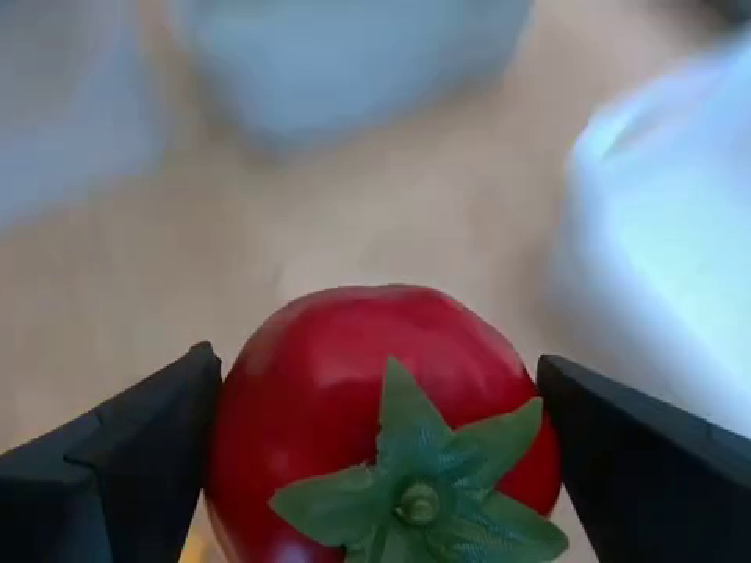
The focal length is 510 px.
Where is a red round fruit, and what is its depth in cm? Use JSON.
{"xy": [298, 427], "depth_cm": 7.9}
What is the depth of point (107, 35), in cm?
34.1
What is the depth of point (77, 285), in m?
0.27
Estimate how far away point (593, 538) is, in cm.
8.7
